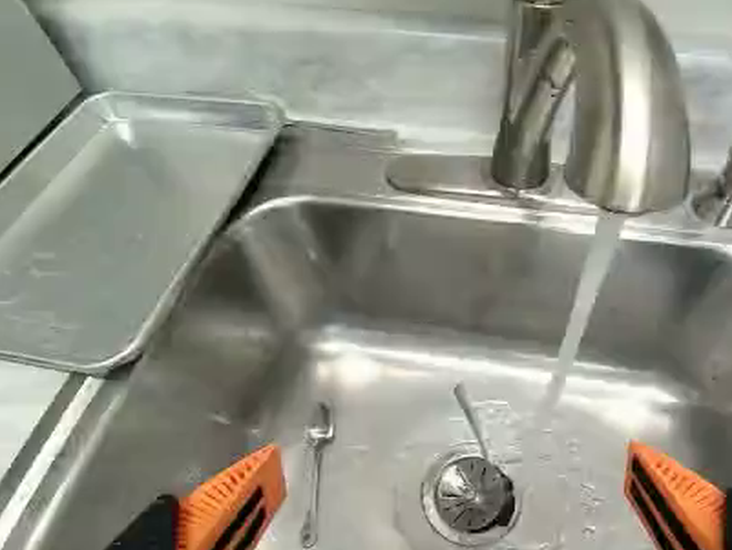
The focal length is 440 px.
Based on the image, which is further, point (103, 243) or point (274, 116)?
point (274, 116)

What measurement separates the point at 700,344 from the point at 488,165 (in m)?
0.288

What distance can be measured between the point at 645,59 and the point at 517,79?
7.02 inches

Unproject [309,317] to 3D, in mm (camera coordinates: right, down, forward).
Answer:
(-67, 54, 549)

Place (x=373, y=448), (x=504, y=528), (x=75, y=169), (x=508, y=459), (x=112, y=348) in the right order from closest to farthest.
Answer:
1. (x=112, y=348)
2. (x=504, y=528)
3. (x=508, y=459)
4. (x=373, y=448)
5. (x=75, y=169)

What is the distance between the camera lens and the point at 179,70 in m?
0.555

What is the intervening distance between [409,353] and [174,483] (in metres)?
0.282

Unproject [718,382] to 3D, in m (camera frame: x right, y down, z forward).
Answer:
(0.376, 0.110, 0.390)

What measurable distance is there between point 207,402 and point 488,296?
30.3cm

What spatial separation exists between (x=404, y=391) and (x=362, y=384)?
0.054 metres

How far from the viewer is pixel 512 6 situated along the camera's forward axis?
0.323 metres

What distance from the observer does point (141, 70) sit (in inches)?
22.50

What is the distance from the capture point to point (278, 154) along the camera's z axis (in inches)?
20.15

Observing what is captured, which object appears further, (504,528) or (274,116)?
(274,116)

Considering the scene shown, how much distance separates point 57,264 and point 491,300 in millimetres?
412

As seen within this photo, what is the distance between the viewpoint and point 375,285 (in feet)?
1.681

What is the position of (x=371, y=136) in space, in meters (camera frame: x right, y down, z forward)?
(0.010, -0.146, 0.509)

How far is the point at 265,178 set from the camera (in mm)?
490

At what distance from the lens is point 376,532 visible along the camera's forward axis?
17.08 inches

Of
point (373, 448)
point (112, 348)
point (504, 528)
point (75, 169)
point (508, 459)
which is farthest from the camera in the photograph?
point (75, 169)

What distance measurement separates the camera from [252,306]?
0.481 m

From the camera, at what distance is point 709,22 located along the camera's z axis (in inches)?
14.60

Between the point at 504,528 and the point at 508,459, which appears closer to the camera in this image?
the point at 504,528
